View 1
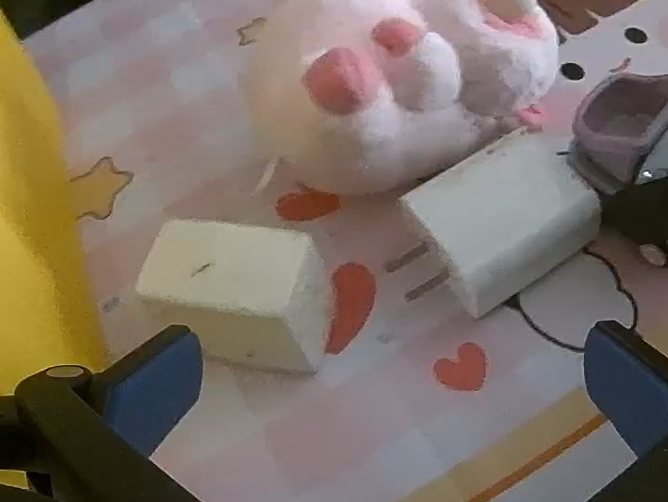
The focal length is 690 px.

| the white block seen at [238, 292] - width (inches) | 2.4 |
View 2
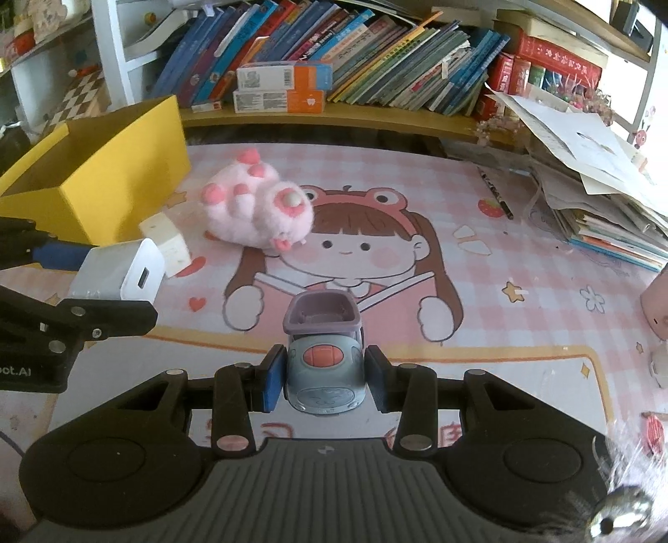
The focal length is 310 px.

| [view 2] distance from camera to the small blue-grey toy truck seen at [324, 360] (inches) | 4.8 |
